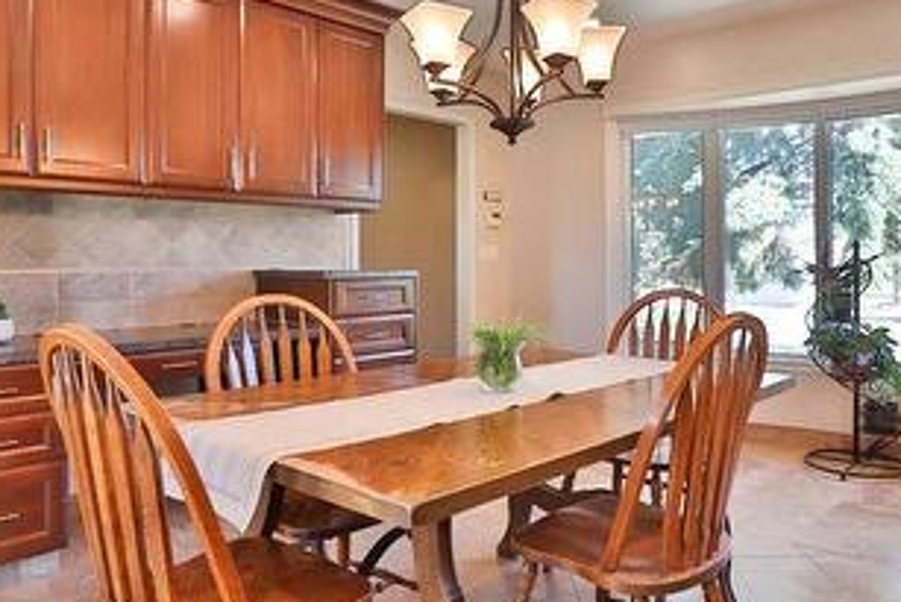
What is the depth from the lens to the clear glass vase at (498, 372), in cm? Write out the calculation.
Edge pixels: (478, 371), (522, 371)
True size parallel to the image plane ≈ 12.1 cm
Apparent size = 522 - 478 = 44 px
Focal length ≈ 760 px
Distance = focal length × true size / apparent size = 760 × 12.1 / 44 = 209.0 cm
